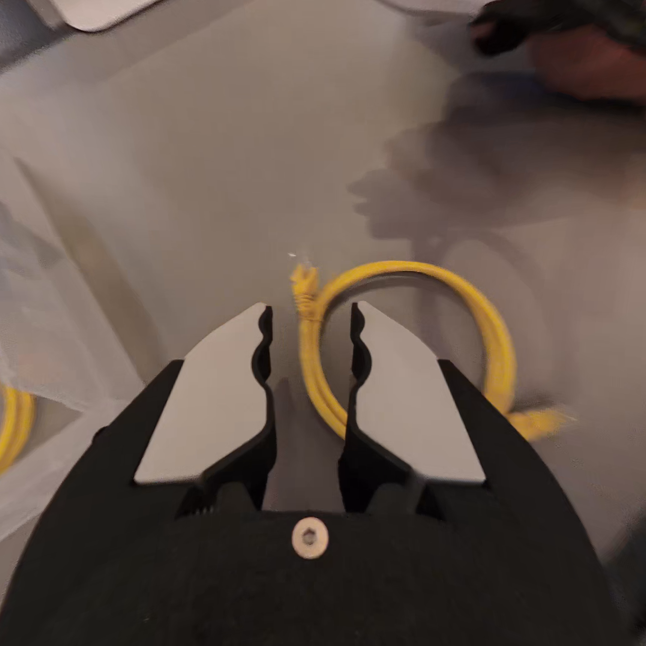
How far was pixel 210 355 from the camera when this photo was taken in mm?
93

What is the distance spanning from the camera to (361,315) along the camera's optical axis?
11.5 centimetres

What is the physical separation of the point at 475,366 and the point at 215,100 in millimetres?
298

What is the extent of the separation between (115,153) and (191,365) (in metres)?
0.26

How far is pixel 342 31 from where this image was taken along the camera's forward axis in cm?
28.1

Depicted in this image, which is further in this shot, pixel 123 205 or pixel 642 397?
pixel 123 205

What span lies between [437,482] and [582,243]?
22.7 cm

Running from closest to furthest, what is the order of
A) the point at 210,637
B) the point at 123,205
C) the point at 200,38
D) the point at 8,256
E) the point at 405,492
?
the point at 210,637 → the point at 405,492 → the point at 8,256 → the point at 123,205 → the point at 200,38

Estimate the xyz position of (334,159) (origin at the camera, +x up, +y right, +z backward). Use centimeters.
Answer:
(12.7, 0.8, -23.9)

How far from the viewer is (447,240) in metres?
0.21

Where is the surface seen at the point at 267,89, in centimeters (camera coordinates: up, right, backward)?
(20.1, -4.9, -26.4)

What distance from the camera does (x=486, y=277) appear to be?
0.20 m

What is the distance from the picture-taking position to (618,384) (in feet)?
0.59

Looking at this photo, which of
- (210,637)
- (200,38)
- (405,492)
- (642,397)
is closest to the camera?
(210,637)

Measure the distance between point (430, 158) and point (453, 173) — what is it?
0.83 inches

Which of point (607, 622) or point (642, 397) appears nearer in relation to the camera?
point (607, 622)

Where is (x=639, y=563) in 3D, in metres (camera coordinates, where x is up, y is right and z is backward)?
(-0.166, 0.218, -0.211)

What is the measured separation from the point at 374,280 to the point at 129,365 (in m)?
0.17

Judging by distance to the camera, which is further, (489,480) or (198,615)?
(489,480)

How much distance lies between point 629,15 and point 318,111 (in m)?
0.19

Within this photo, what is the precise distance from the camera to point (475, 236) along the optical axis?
214 mm

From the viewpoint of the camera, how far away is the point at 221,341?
0.10m

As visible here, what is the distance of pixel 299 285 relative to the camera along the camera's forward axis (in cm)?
19.2
